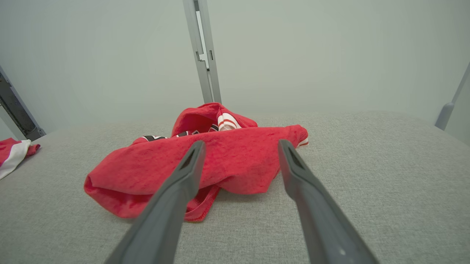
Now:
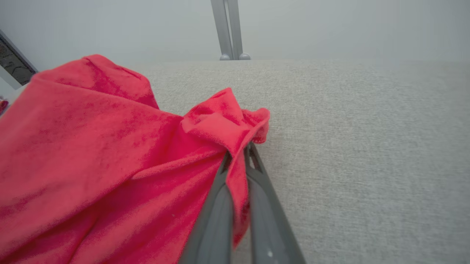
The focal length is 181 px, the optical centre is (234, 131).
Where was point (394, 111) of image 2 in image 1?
hidden
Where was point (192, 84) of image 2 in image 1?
hidden
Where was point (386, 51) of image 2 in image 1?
[324, 108]
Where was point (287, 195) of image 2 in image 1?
hidden
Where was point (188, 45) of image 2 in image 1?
[181, 107]
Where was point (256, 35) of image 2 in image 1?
[232, 100]
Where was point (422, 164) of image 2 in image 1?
[314, 159]
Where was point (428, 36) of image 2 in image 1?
[349, 96]
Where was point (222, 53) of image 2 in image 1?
hidden
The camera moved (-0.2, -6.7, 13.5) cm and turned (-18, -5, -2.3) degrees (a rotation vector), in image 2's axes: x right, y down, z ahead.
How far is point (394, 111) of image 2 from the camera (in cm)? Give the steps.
Same point in image 1: hidden, so can't triangulate
Estimated depth ≈ 18.7 cm
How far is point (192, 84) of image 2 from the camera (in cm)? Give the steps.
Same point in image 1: hidden, so can't triangulate
Estimated depth ≈ 27.0 cm
